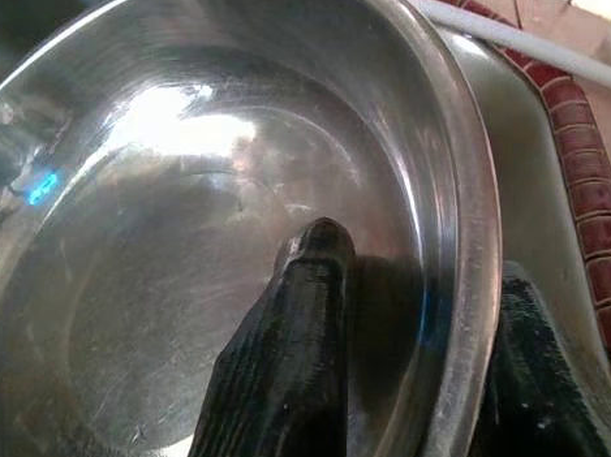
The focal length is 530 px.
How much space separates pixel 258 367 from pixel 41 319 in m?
0.114

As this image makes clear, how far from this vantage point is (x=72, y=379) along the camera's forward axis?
0.137 meters

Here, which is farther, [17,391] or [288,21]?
[17,391]

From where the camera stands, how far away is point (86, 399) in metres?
0.132

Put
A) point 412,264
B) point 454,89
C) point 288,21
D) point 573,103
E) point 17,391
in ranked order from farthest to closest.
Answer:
1. point 573,103
2. point 17,391
3. point 288,21
4. point 412,264
5. point 454,89

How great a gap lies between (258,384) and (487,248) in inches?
1.28

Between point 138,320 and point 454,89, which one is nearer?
point 454,89

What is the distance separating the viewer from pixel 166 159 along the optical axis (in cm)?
15.9

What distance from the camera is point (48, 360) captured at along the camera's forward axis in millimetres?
145

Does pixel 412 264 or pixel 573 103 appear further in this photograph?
pixel 573 103

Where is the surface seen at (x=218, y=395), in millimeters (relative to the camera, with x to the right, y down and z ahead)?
(-10, 20, 65)

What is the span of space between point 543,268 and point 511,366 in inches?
6.08

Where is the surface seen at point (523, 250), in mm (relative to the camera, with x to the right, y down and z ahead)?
(93, 10, 219)

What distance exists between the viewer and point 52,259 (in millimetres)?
165

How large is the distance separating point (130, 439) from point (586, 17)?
0.360 m

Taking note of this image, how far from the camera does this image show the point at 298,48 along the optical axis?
12.4 centimetres

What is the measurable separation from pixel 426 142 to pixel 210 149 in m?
0.080

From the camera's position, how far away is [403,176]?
0.335 ft

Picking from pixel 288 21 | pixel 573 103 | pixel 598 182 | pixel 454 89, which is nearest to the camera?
pixel 454 89

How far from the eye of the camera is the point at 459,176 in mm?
71

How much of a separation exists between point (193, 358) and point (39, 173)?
91mm

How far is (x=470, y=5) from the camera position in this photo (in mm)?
283

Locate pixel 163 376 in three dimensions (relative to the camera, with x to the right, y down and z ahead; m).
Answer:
(-0.032, 0.033, 0.122)
